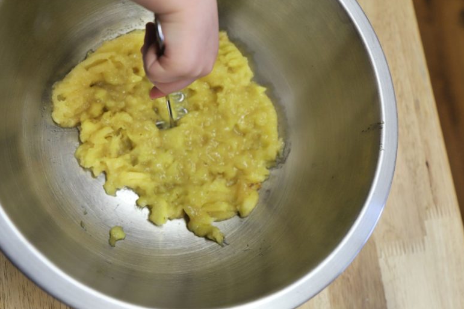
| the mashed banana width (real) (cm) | 17.0 |
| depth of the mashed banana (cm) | 46.6 |
